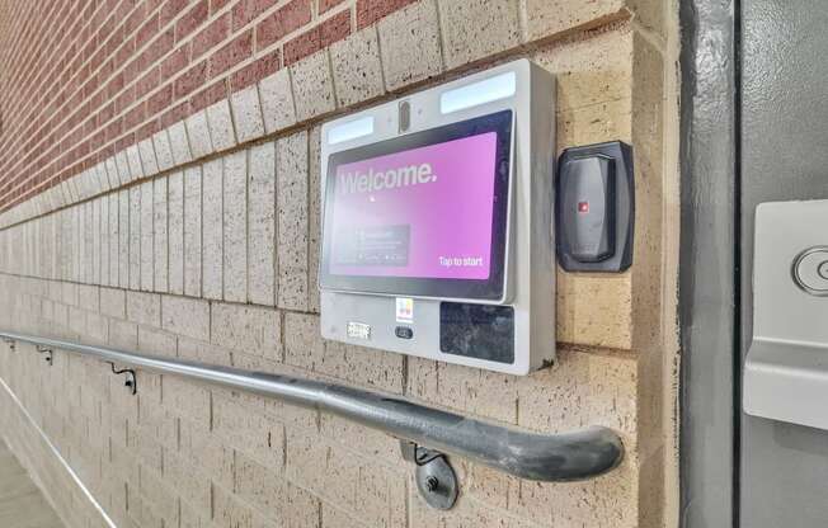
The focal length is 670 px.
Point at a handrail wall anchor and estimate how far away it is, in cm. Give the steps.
Pixel: (432, 475)
Edges: (408, 441), (452, 505)
Size in the image = sqrt((452 - 408)**2 + (505 - 441)**2) = 78 px
Physical size ~ 9.9 cm
Depth = focal length * physical size / size in the image = 670 * 9.9 / 78 = 85.0 cm
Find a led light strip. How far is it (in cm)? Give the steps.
Pixel: (479, 93)
Edges: (440, 105), (516, 80)
Size in the image = sqrt((516 - 440)**2 + (105 - 80)**2) = 80 px
Physical size ~ 8.6 cm
Depth = focal length * physical size / size in the image = 670 * 8.6 / 80 = 72.0 cm
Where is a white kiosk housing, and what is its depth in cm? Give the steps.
Pixel: (446, 222)
Edges: (426, 357), (466, 78)
Size in the image = sqrt((466 - 426)**2 + (357 - 78)**2) = 282 px
Physical size ~ 31.1 cm
Depth = focal length * physical size / size in the image = 670 * 31.1 / 282 = 73.9 cm
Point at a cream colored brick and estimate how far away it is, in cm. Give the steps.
Pixel: (314, 218)
Edges: (313, 311), (315, 127)
Size in the image = sqrt((315 - 313)**2 + (311 - 127)**2) = 184 px
Physical size ~ 27.9 cm
Depth = focal length * physical size / size in the image = 670 * 27.9 / 184 = 101.6 cm
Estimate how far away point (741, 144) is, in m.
0.66
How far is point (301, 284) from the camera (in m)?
1.05
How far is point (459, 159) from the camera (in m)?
0.73
